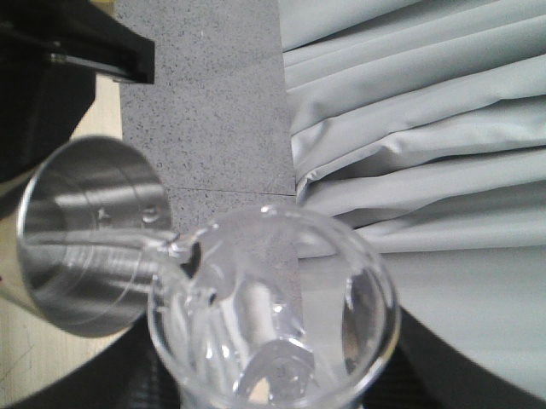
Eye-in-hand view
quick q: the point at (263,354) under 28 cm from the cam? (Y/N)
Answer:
Y
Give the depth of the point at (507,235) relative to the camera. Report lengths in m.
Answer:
The camera is 0.454 m from the point at (507,235).
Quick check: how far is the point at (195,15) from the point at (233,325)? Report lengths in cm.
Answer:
Around 35.8 cm.
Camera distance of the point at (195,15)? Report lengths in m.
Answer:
The depth is 0.399 m.
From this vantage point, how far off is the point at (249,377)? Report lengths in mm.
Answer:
Around 114 mm.
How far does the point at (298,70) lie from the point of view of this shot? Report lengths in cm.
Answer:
57.4 cm or so.
